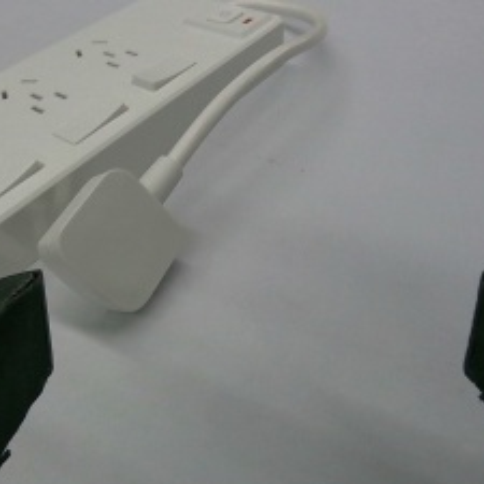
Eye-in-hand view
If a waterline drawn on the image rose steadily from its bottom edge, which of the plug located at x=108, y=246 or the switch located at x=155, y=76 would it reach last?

the switch

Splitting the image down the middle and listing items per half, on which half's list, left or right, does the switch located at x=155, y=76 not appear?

right

